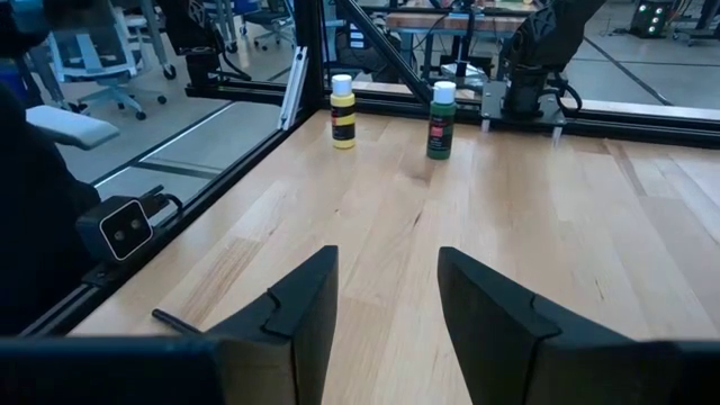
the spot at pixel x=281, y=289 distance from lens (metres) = 0.07
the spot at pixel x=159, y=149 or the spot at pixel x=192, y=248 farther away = spot at pixel x=159, y=149
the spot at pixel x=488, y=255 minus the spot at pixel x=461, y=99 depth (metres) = -0.32
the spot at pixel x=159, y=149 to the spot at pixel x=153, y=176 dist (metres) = 0.39
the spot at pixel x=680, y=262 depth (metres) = 0.33
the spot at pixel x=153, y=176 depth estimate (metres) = 2.12
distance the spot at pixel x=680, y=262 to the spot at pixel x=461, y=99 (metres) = 0.42
